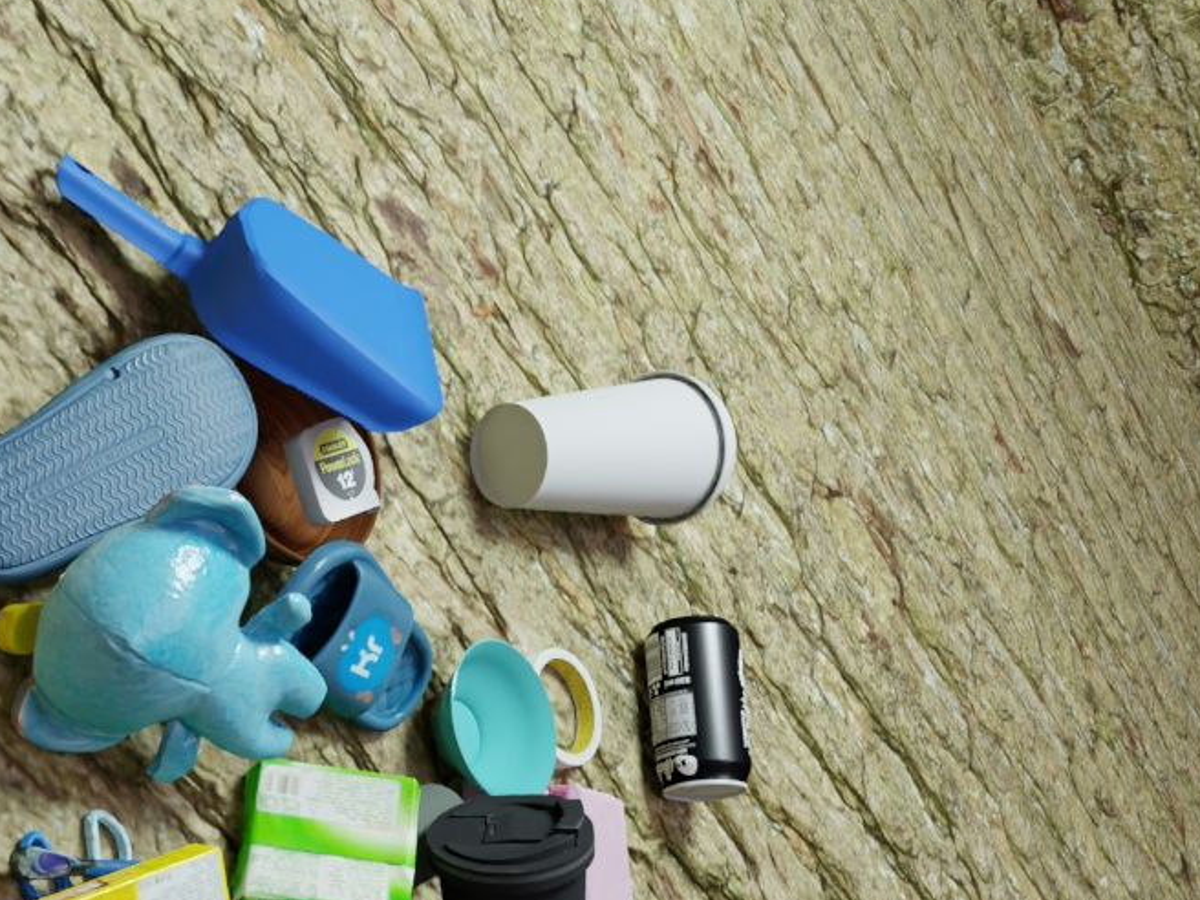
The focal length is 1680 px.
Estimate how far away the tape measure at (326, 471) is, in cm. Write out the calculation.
Edges: (318, 423), (347, 519)
True span parallel to the image plane ≈ 6.4 cm
Span in pixels = √((347 − 318)² + (519 − 423)²) = 100 px
Depth = focal length × true span ÷ span in pixels = 1680 × 6.4 ÷ 100 = 107.5 cm
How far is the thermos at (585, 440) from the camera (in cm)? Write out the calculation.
Edges: (474, 482), (734, 429)
True span parallel to the image plane ≈ 21.6 cm
Span in pixels = √((734 − 474)² + (482 − 429)²) = 265 px
Depth = focal length × true span ÷ span in pixels = 1680 × 21.6 ÷ 265 = 136.9 cm
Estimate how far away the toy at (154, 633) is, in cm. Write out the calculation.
Edges: (22, 694), (327, 693)
True span parallel to the image plane ≈ 17.3 cm
Span in pixels = √((327 − 22)² + (694 − 693)²) = 305 px
Depth = focal length × true span ÷ span in pixels = 1680 × 17.3 ÷ 305 = 95.3 cm
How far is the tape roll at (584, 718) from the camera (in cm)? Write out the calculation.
Edges: (556, 647), (586, 763)
True span parallel to the image plane ≈ 9.4 cm
Span in pixels = √((586 − 556)² + (763 − 647)²) = 120 px
Depth = focal length × true span ÷ span in pixels = 1680 × 9.4 ÷ 120 = 131.6 cm
